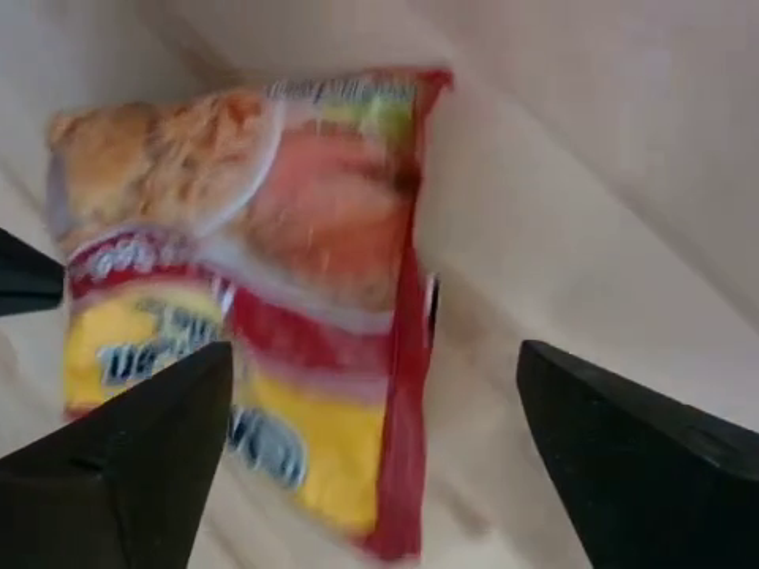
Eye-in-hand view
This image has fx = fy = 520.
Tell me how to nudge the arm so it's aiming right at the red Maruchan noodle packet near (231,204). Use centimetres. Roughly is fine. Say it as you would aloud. left: four centimetres and up: three centimetres
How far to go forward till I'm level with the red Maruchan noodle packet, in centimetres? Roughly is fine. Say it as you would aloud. two centimetres
